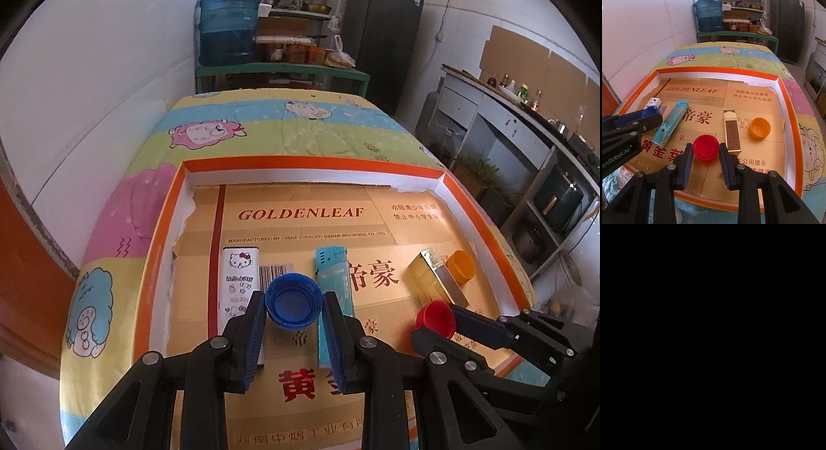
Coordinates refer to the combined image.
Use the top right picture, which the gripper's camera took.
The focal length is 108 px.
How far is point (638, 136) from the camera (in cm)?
7.7
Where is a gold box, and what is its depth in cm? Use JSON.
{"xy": [732, 131], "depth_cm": 12.8}
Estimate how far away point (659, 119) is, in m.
0.14
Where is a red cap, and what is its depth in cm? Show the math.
Pixel: (706, 147)
Edge pixels: (706, 134), (706, 161)
Span in pixels = 161 - 134 = 27 px
True span: about 3.1 cm
Depth = focal length * true span / span in pixels = 108 * 3.1 / 27 = 12.4 cm
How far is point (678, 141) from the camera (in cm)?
14.7
